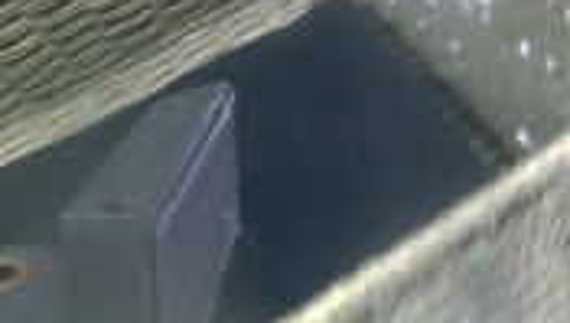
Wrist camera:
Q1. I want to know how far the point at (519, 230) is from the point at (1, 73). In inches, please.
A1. About 11.2 inches.

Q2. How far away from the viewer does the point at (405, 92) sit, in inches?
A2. About 12.0 inches.

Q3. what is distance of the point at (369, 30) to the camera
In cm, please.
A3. About 33.1 centimetres.

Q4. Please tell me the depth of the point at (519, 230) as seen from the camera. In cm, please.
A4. About 15.0 centimetres.

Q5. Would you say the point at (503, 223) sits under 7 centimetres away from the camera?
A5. Nope.

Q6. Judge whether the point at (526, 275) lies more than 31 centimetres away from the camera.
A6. Nope.

